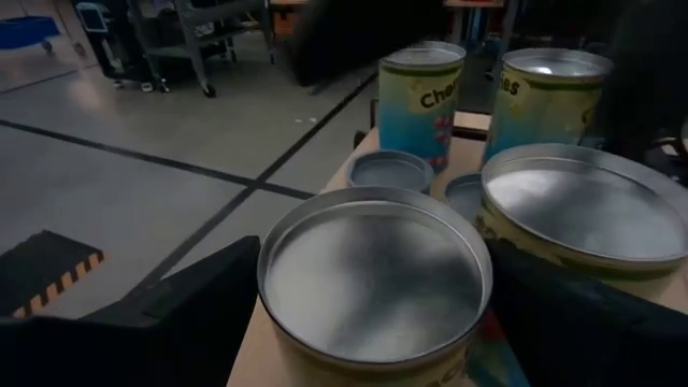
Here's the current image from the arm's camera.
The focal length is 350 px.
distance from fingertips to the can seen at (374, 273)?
About 0.4 inches
